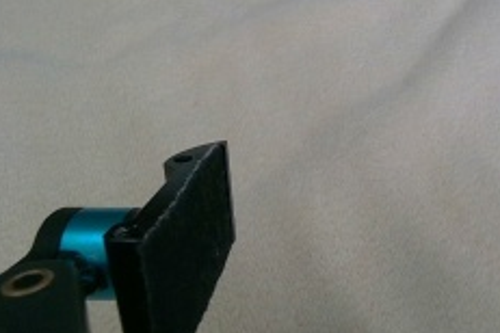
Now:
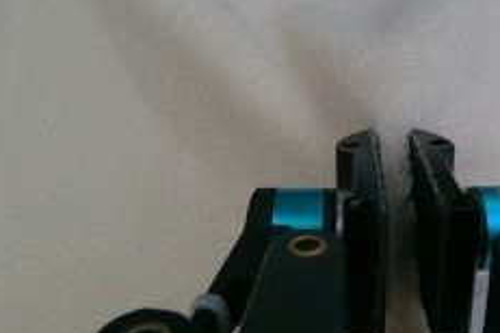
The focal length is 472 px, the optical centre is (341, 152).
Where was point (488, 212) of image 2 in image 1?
on the gripper
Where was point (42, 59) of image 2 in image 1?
out of view
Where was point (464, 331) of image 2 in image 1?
on the gripper
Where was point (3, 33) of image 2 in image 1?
out of view
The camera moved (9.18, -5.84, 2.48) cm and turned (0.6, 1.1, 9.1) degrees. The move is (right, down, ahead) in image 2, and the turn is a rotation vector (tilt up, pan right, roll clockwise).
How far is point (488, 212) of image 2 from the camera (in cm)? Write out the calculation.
Match in image 1: it moves with the camera, so can't triangulate
Depth by eye ≈ 7.9 cm
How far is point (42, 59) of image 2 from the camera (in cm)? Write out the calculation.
Match in image 1: out of view, so can't triangulate
Depth by eye ≈ 23.5 cm
